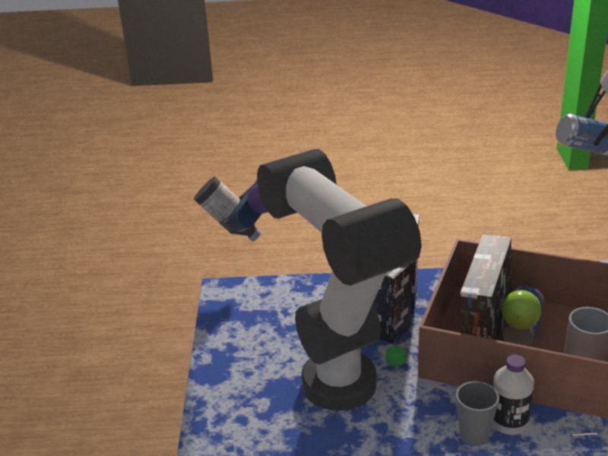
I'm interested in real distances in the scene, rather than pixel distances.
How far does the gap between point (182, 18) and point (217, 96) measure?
441 millimetres

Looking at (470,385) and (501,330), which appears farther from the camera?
(501,330)

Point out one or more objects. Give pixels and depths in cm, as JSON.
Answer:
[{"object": "bottle", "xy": [513, 396], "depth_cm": 146.8}, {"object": "mug", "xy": [585, 340], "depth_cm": 157.3}]

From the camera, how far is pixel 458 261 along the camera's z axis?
1834 mm

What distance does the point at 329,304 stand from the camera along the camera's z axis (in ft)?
4.78

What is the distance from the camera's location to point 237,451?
4.959ft

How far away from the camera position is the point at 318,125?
4283 mm

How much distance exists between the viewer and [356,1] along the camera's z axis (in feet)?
19.02

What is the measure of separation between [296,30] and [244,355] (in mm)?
3949

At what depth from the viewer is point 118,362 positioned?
287.7 cm

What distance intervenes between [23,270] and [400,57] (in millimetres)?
2530

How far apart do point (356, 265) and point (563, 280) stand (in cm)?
65.8

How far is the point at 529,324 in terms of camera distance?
1616 mm

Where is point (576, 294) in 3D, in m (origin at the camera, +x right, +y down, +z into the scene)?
(0.546, 0.133, 1.774)

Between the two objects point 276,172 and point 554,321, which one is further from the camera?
point 554,321

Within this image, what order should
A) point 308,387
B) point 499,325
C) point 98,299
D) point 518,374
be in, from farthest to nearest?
1. point 98,299
2. point 499,325
3. point 308,387
4. point 518,374

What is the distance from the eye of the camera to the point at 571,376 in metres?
1.52

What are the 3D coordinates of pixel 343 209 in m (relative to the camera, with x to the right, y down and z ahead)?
(0.062, -0.029, 1.383)
